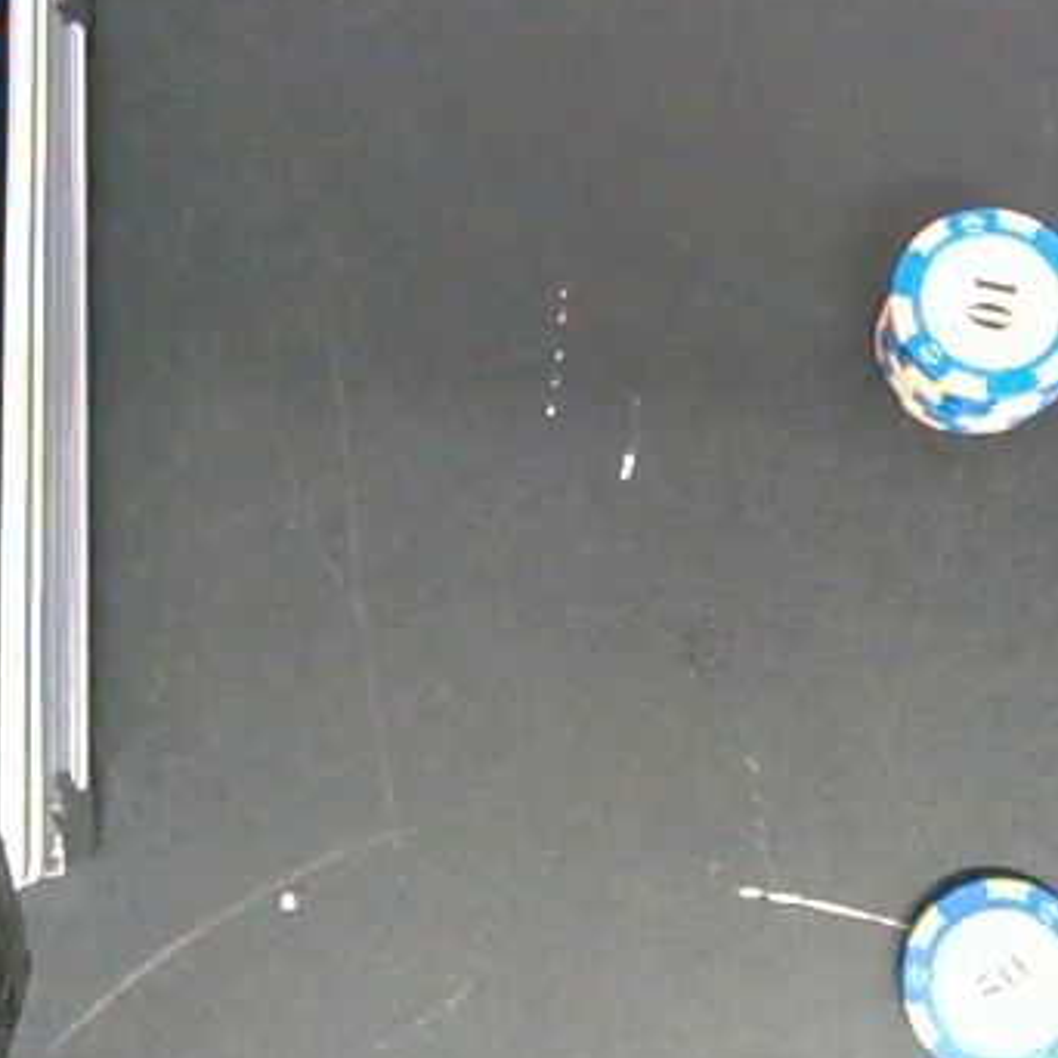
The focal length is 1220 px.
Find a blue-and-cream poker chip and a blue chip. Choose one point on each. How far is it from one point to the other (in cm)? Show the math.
Blue-and-cream poker chip: pixel (1003, 976), depth: about 23.8 cm
Blue chip: pixel (988, 292), depth: about 24.3 cm
Offset across the image: about 13.6 cm
Depth offset = 24.3 - 23.8 = 0.5 cm
Straight-line distance = sqrt(offset across the image^2 + depth offset^2) = sqrt(13.6^2 + 0.5^2) = 13.6 cm
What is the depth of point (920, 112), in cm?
27.1
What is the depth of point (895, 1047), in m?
0.239
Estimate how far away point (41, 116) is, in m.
0.252
